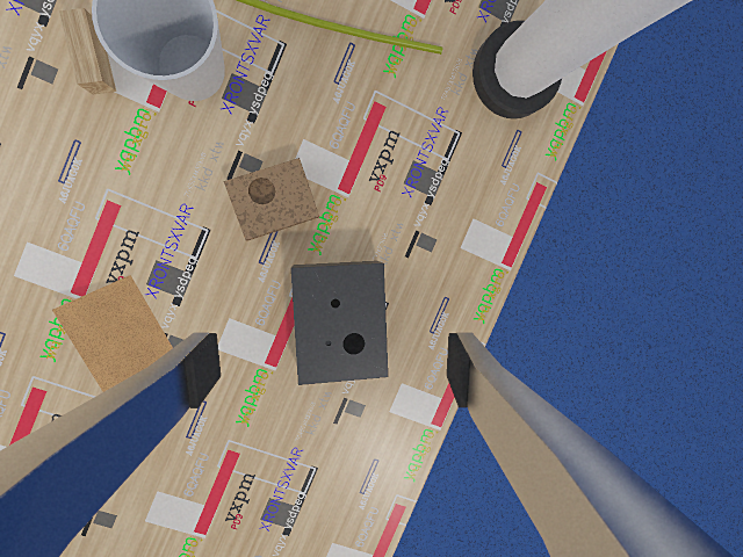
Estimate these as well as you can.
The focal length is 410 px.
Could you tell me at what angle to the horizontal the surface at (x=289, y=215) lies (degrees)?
0°.
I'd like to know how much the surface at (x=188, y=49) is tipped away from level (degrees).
0°.
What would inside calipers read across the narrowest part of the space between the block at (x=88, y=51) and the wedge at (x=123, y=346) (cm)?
16.8 cm.
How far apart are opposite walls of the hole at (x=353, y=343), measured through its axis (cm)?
2.1 cm.
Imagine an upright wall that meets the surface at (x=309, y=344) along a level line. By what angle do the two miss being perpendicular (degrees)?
0°.
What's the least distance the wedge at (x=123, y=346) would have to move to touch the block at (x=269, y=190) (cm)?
11.5 cm.
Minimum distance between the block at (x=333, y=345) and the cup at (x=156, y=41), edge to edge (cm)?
16.9 cm.
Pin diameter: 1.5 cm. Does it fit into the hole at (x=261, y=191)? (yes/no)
Yes.
